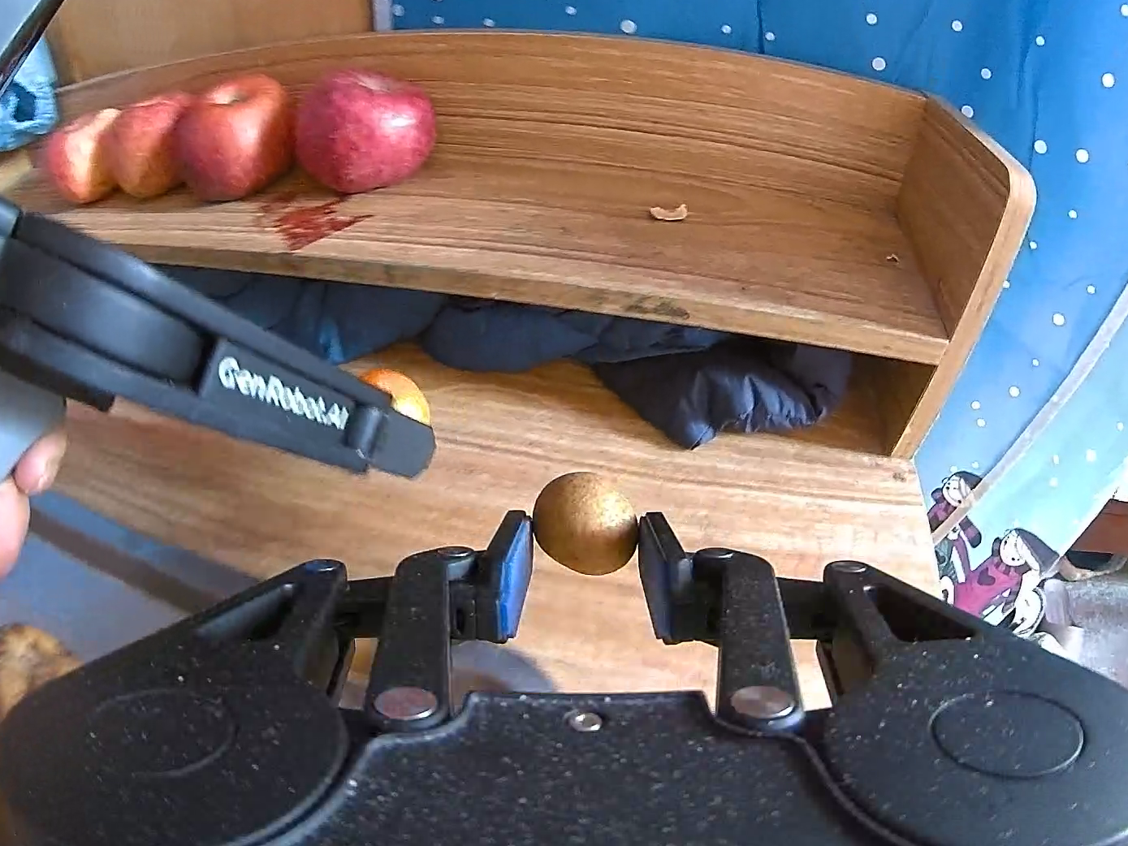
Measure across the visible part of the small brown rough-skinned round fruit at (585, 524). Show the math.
Real span ≈ 2.4 cm
Edge pixels: (559, 564), (613, 484)
Span in the image = √((613 - 559)² + (564 - 484)²) = 97 px
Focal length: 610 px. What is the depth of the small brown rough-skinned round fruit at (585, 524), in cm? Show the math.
Depth = focal length · real span / span in the image = 610 · 2.4 / 97 = 15.1 cm
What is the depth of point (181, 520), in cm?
21.2
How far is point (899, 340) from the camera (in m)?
0.211
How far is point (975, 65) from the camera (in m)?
0.218
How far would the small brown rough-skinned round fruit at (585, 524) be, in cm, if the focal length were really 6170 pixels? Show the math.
Depth = focal length · real span / span in the image = 6170 · 2.4 / 97 = 152.7 cm
